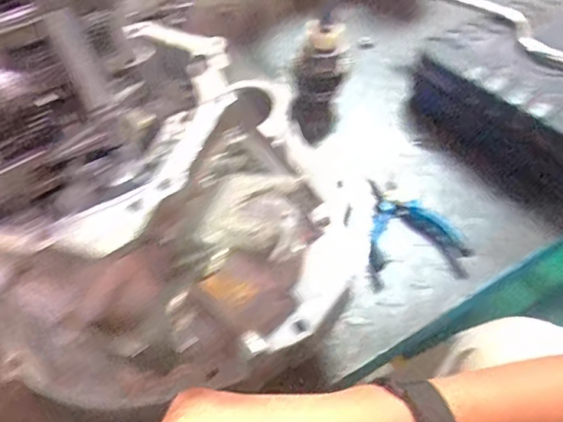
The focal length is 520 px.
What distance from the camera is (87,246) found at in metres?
0.276

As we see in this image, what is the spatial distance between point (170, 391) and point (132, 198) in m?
0.157

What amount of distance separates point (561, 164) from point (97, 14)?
1.720 ft

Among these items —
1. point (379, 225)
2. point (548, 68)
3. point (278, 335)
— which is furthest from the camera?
point (548, 68)

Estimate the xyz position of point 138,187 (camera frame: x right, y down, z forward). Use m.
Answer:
(-0.084, -0.014, 0.303)

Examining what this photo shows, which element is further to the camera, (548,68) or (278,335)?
(548,68)

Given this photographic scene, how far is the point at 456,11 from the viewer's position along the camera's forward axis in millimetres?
722

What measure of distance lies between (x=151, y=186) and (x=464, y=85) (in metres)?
0.467

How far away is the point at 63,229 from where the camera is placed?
0.941ft

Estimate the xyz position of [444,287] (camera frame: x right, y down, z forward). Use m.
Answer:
(0.162, 0.076, 0.529)

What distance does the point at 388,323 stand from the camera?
50.5 centimetres

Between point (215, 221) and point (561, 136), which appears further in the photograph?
point (561, 136)

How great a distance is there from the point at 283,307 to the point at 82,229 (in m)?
0.176

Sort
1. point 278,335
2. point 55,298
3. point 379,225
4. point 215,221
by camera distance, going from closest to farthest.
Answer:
point 215,221
point 55,298
point 278,335
point 379,225

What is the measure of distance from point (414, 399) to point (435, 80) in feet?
1.623

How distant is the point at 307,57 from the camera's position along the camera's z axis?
64.4cm

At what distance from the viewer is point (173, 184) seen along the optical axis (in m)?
0.300

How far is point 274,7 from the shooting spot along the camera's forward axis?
2.767ft

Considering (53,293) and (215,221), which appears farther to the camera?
(53,293)

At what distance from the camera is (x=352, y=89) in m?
0.754

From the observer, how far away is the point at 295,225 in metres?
0.414

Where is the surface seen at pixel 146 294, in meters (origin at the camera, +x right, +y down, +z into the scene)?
(-0.087, 0.054, 0.332)

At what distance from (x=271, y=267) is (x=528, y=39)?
46.4cm
